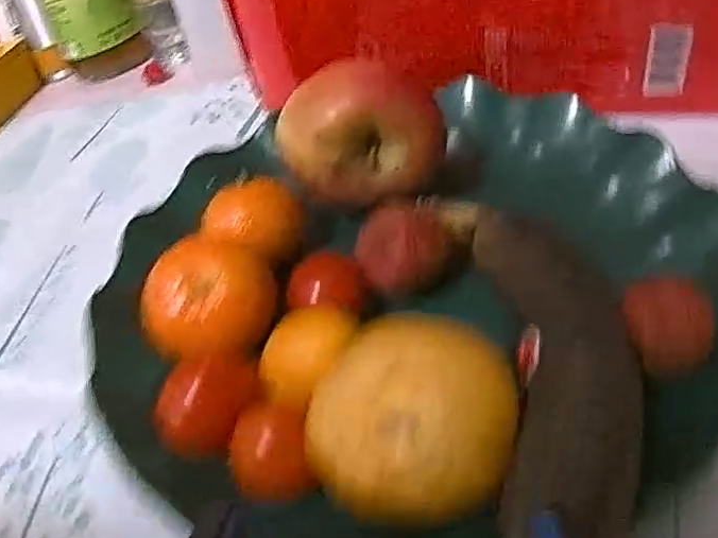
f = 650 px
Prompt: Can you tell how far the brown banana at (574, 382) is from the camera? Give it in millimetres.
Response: 163

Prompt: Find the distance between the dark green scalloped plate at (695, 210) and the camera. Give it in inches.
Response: 9.0

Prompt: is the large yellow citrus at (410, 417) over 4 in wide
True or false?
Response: false

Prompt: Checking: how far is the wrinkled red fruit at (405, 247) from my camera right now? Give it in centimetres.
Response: 21.8

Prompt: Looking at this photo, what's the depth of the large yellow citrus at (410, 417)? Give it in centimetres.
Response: 15.4

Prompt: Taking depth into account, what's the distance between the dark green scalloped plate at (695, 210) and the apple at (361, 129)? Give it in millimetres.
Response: 133

